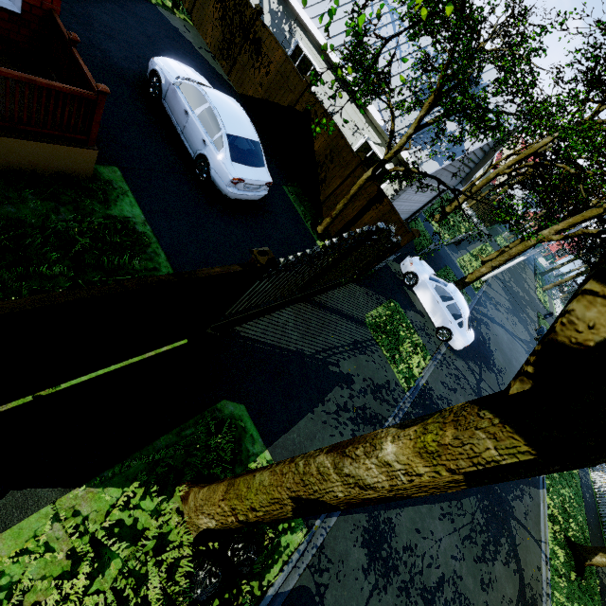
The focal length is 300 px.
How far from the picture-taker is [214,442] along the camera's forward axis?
504 cm

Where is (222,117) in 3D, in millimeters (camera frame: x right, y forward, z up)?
(-1943, 7359, 4496)

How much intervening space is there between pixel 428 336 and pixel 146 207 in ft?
36.5

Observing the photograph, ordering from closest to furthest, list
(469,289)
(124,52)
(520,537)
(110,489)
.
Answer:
(110,489), (124,52), (520,537), (469,289)

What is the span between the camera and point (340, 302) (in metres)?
9.50

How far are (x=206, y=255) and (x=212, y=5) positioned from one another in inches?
462

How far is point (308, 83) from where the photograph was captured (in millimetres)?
10172

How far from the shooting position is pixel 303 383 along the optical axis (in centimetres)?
691

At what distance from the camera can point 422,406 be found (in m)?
9.80

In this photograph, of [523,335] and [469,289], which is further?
[523,335]

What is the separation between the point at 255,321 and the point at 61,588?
4.74 meters

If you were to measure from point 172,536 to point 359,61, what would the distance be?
9426 millimetres

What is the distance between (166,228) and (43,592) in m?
5.65

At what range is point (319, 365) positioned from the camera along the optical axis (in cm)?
752

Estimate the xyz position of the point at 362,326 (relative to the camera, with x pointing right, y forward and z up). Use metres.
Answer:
(1.88, 9.64, -0.74)

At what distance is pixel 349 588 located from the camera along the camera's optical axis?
538 cm

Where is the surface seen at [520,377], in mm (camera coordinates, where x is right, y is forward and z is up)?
(1193, 1663, -408)

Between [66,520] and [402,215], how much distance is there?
620 inches

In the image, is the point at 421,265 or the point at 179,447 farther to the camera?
the point at 421,265

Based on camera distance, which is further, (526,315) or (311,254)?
(526,315)

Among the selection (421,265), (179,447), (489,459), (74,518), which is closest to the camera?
(489,459)

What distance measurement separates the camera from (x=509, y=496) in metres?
10.5

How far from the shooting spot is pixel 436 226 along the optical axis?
22.8 metres
